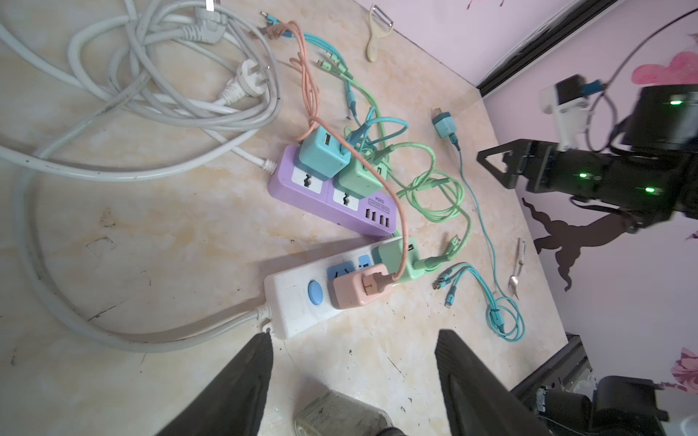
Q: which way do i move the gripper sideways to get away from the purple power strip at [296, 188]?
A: Right
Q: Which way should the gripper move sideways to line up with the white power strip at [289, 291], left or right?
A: Left
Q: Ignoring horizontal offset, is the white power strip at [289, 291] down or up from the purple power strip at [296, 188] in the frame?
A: Down
